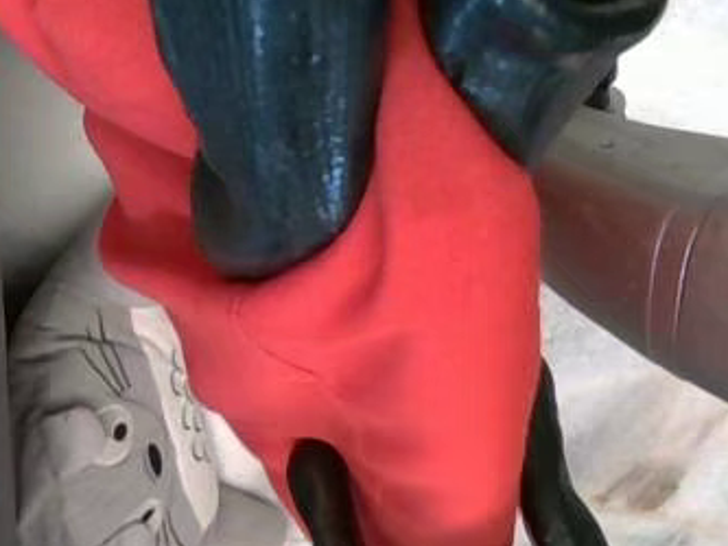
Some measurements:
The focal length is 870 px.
### depth of pixel (486, 215)
1. 66 mm 2. 43 mm
1

### depth of pixel (694, 313)
1. 2641 mm 2. 1303 mm 3. 643 mm 4. 317 mm
4

### depth of pixel (661, 285)
1. 326 mm 2. 216 mm
1

### depth of pixel (718, 357)
1. 315 mm 2. 119 mm 3. 512 mm 4. 193 mm
1

### depth of pixel (134, 405)
1. 586 mm 2. 831 mm 3. 413 mm
2

